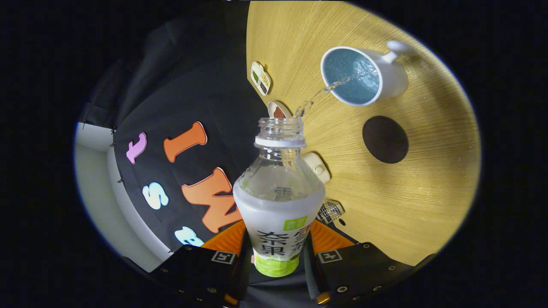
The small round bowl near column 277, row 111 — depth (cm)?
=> I'd say 55.3 centimetres.
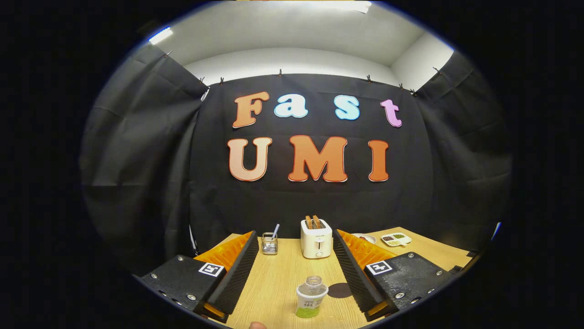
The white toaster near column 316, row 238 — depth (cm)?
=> I'd say 53.2 centimetres.
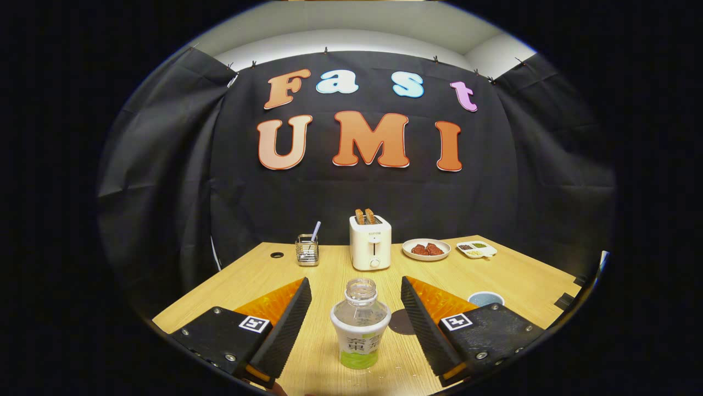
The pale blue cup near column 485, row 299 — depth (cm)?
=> I'd say 22.4 centimetres.
